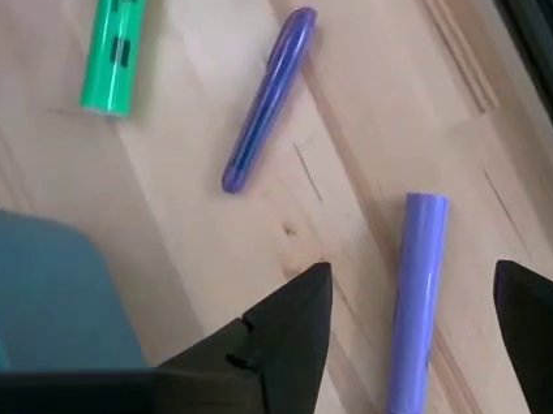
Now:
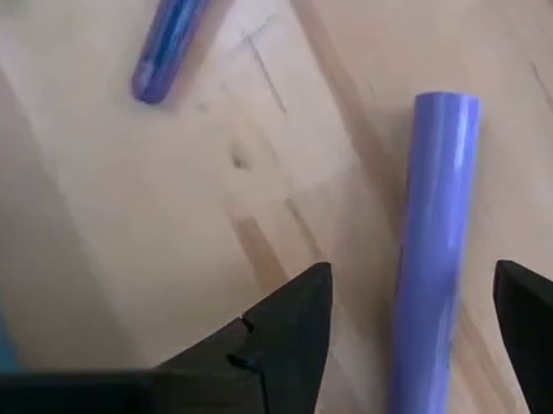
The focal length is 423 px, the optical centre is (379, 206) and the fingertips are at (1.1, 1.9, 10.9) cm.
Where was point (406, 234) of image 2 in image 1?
[400, 283]
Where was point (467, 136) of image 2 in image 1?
[440, 222]
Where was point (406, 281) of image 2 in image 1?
[401, 311]
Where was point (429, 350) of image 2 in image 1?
[415, 353]
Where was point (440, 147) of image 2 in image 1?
[422, 230]
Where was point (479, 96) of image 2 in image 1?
[448, 196]
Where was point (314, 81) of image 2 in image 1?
[341, 179]
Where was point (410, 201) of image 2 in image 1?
[402, 262]
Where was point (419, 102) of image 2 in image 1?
[409, 198]
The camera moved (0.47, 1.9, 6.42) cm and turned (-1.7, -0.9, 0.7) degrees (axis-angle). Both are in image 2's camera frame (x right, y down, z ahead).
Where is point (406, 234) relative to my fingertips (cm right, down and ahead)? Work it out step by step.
Same point in image 1: (400, 283)
Lens distortion: small
Without the rotation = (400, 283) rotated by (1.7, 0.9, -0.7) degrees = (407, 270)
Parallax in y = 270 - 234 = 36 px
Pixels from centre = 270 - 206 = 64 px
Depth = (focal length · move down - pixels from centre · move ahead) / parallax = (423 · 1.9 - 64 · 6.42) / 36 = (803.7 - 410.88) / 36 = 392.82 / 36 = 10.9 cm
Right of the camera = (x - centre x) · depth / focal length = (406 - 379) · 10.9 / 423 = 0.7 cm
Down from the camera = (y - centre y) · depth / focal length = (234 - 206) · 10.9 / 423 = 0.7 cm
Offset = (right, down, depth) - fingertips = (0.7, 0.7, 10.9) - (1.1, 1.9, 10.9) = (-0.4, -1.2, 0.0) cm
If I closed now, would that point be between the fingertips? maybe
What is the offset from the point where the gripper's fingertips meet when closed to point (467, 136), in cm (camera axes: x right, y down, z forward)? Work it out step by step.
Same point in image 1: (440, 222)
Lens distortion: small
Without the rotation = (440, 222) rotated by (1.7, 0.9, -0.7) degrees = (447, 209)
Parallax in y = 209 - 136 = 73 px
Pixels from centre = 209 - 206 = 3 px
Depth = (focal length · move down - pixels from centre · move ahead) / parallax = (423 · 1.9 - 3 · 6.42) / 73 = (803.7 - 19.26) / 73 = 784.44 / 73 = 10.7 cm
Right of the camera = (x - centre x) · depth / focal length = (467 - 379) · 10.7 / 423 = 2.2 cm
Down from the camera = (y - centre y) · depth / focal length = (136 - 206) · 10.7 / 423 = -1.8 cm
Offset = (right, down, depth) - fingertips = (2.2, -1.8, 10.7) - (1.1, 1.9, 10.9) = (1.1, -3.7, -0.2) cm
If I closed now, would that point be between the fingertips? no
